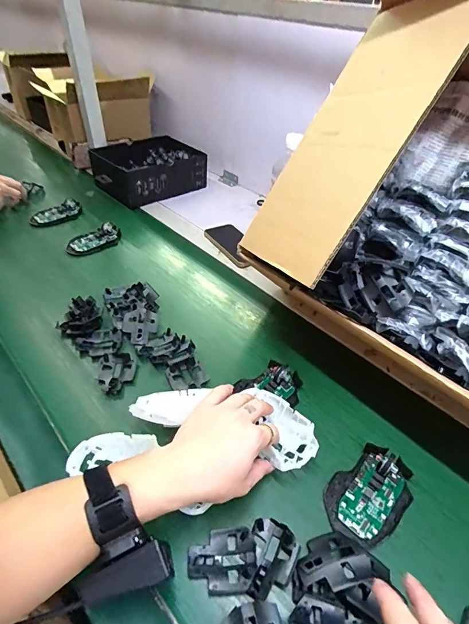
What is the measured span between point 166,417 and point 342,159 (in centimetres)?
35.2

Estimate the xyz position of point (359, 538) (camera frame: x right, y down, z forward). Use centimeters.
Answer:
(12.7, 23.0, 36.8)

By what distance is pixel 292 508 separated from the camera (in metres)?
0.395

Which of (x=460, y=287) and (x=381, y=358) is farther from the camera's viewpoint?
(x=381, y=358)

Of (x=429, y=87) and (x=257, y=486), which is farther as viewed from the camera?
(x=257, y=486)

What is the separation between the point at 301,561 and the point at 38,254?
69.5cm

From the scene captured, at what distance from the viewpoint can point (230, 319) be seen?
23.72 inches

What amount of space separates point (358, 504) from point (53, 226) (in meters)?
0.774

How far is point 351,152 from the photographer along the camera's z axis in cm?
39.6

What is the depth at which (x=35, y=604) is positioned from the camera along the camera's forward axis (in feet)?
0.949

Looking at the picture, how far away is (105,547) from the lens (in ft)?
0.991

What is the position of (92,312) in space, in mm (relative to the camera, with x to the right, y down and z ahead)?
(-225, 1, 574)

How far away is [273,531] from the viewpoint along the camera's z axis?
14.69 inches

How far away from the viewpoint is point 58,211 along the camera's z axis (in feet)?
2.664

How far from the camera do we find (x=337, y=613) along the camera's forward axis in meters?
0.323

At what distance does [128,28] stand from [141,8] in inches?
2.16

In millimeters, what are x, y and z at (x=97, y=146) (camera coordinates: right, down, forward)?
(-342, -412, 905)

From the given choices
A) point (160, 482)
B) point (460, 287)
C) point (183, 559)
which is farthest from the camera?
point (460, 287)

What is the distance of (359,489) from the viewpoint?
40.4 cm

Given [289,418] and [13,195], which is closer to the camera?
[289,418]

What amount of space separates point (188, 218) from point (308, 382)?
21.23 inches

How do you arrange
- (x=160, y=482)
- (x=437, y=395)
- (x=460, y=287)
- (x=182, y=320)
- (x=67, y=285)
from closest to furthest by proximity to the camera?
1. (x=160, y=482)
2. (x=460, y=287)
3. (x=437, y=395)
4. (x=182, y=320)
5. (x=67, y=285)

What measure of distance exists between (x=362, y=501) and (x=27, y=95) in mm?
1455
